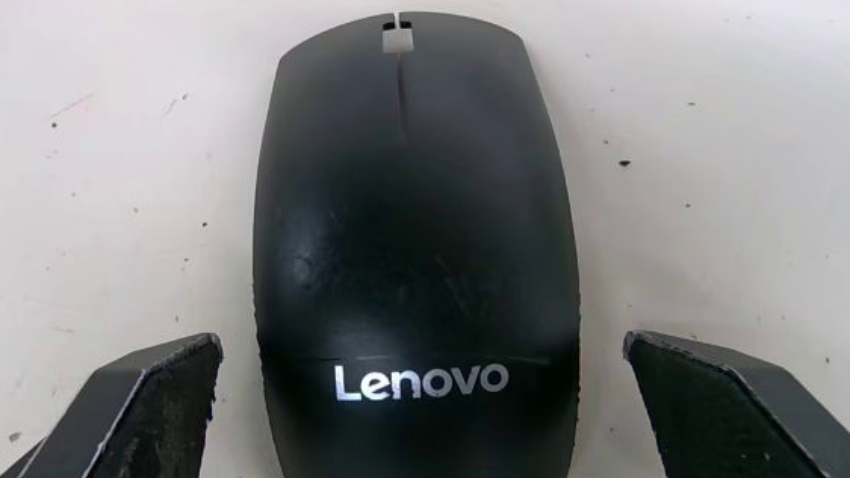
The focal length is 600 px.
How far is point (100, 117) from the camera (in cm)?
13.8
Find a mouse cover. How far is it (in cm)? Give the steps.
Position in the image: (415, 282)
Edge pixels: (255, 293), (578, 274)
Size in the image = √((578 − 255)² + (293 − 274)²) = 324 px
Physical size ≈ 5.4 cm
Distance = focal length × physical size ÷ size in the image = 600 × 5.4 ÷ 324 = 10.0 cm
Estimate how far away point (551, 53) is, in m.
0.132
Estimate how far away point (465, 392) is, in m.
0.086
